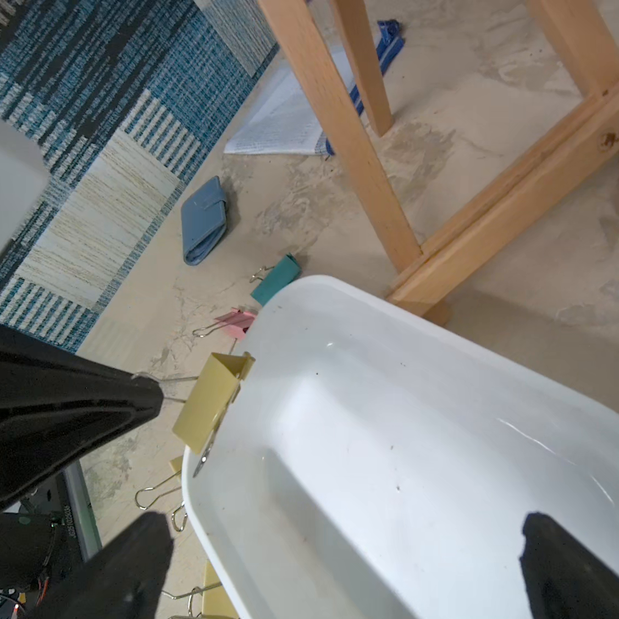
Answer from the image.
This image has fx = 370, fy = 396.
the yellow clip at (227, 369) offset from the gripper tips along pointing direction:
0.085 metres
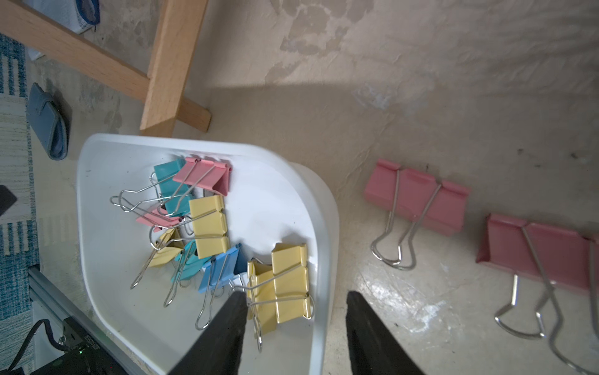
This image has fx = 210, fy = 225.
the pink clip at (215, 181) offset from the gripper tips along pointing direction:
0.100 metres
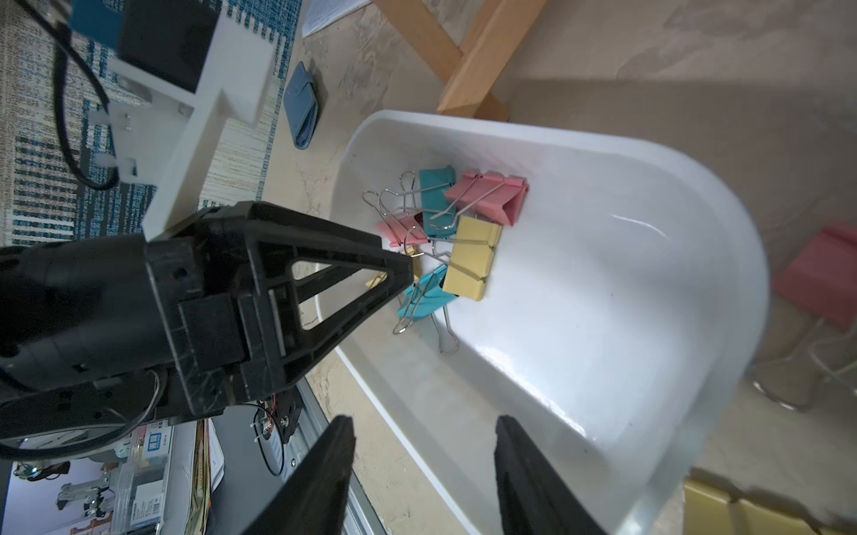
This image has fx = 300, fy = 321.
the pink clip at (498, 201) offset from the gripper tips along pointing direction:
0.124 metres
